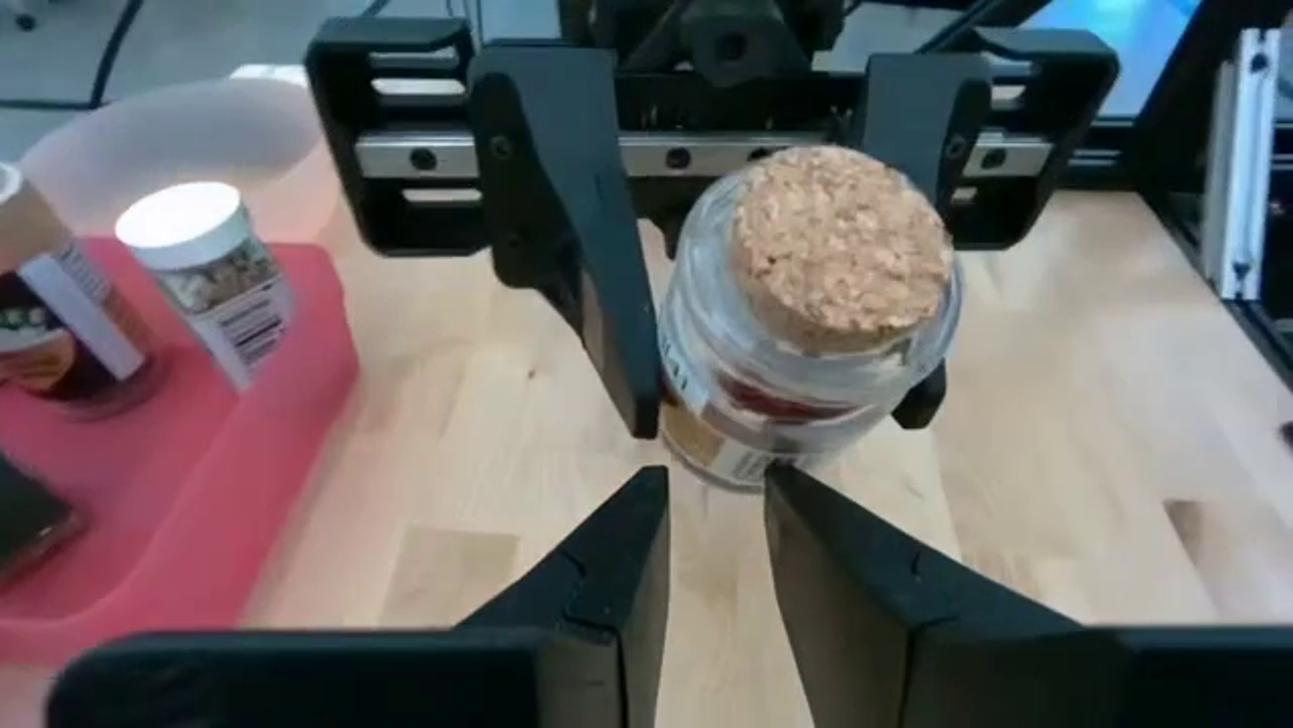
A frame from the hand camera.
narrower than 6 cm, the cork stopper? Answer: yes
Work out how far the cork stopper is from the camera's viewpoint. In centimetres, please. Digits only. Answer: 8.3
